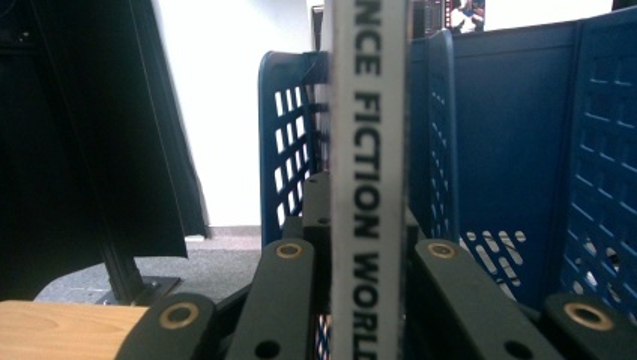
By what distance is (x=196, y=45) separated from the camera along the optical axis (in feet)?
5.65

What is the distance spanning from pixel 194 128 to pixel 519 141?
1865 mm

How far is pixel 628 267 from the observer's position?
153 millimetres

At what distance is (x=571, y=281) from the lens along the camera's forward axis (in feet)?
0.67

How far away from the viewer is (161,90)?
164.8 centimetres

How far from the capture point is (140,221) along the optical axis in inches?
55.25

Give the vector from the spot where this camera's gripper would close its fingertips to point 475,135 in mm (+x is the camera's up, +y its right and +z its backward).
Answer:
(35, 94, -100)

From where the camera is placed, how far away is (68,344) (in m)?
0.37

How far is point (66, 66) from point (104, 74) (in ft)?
0.39

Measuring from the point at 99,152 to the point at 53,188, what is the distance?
0.21m

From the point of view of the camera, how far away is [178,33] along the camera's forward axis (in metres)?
1.72

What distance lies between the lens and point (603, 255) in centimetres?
17.1

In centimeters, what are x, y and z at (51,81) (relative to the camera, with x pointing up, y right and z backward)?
(35.1, -95.2, -115.9)

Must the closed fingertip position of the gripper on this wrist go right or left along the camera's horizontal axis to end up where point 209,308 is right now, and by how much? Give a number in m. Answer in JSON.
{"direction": "left", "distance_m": 0.028}

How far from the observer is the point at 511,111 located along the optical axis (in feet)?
0.67

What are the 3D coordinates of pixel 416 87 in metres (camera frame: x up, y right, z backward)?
(0.060, 0.064, -0.211)

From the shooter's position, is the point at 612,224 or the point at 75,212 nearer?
the point at 612,224

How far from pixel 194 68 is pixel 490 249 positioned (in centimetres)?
183.6

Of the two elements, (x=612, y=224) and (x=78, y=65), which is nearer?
(x=612, y=224)

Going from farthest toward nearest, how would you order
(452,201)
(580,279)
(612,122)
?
(580,279) > (612,122) > (452,201)

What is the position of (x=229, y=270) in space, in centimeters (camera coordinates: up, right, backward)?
(-45.4, -44.1, -162.0)

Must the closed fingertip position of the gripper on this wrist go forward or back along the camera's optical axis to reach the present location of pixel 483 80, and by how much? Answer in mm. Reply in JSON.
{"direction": "forward", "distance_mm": 88}

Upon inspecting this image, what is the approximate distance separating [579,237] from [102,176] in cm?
151.4

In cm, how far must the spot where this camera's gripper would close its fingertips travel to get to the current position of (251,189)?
183.2

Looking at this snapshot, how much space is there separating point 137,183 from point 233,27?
0.91 m

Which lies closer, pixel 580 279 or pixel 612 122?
pixel 612 122

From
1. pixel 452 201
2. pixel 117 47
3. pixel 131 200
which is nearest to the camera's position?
pixel 452 201
